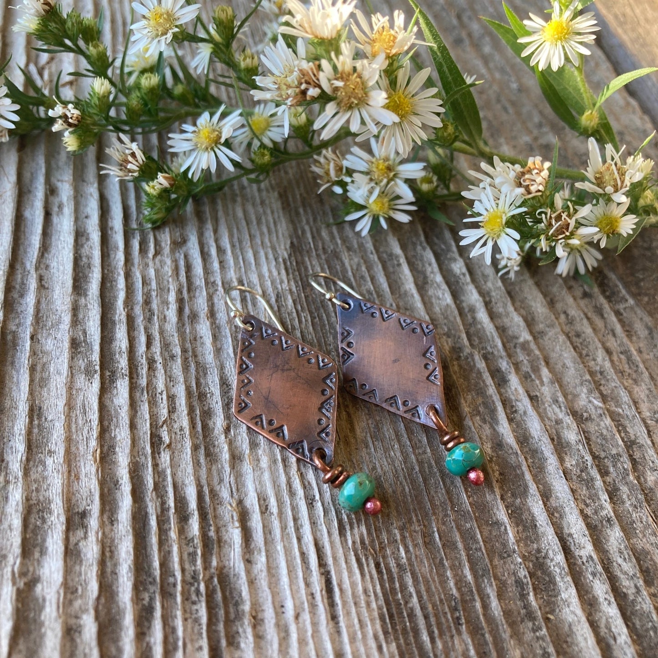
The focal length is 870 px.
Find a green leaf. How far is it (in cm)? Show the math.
Location: (559, 88)
Endpoints: (486, 18), (617, 146)
Apparent size = √((617 − 486)² + (146 − 18)²) = 183 px
Real size ≈ 4.5 cm
Depth = focal length × real size / apparent size = 870 × 4.5 / 183 = 21.4 cm
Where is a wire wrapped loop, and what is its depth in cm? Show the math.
Location: (444, 431)
Endpoints: (427, 406), (455, 446)
Apparent size = √((455 − 427)² + (446 − 406)²) = 49 px
Real size ≈ 1.1 cm
Depth = focal length × real size / apparent size = 870 × 1.1 / 49 = 19.5 cm
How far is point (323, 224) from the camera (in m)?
0.23
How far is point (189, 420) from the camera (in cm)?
19.9
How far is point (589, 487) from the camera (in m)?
0.19
